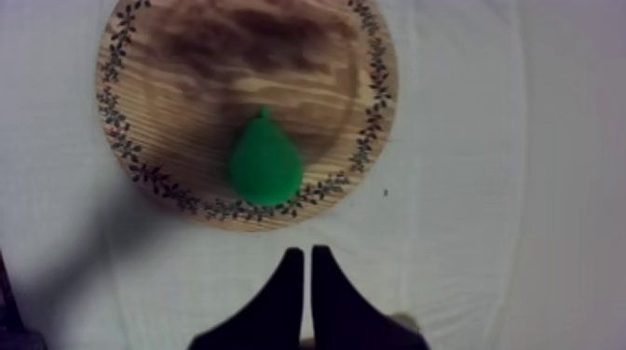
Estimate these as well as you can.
What's the depth of point column 349, row 129 in this frame? (Unit: cm) A rough figure will do.
36 cm or so.
Tell me the distance from the viewpoint to point column 43, row 150. (Unit: cm) A rough figure will do.
27 cm, roughly.
Say how far point column 149, row 239 is from point column 148, row 106. (Unit: cm) A rough figure will do.
approx 13 cm
Depth to point column 382, row 162, please. (Unit: cm) A rough figure will do.
Estimated at 39 cm.
Can you tell how far point column 44, row 225 is from the camera? (Unit: cm) A rough figure will do.
Its depth is about 28 cm.
Along the viewing direction, how far away is point column 148, row 106? (Unit: cm) A rough figure will do.
Point column 148, row 106 sits about 30 cm away.
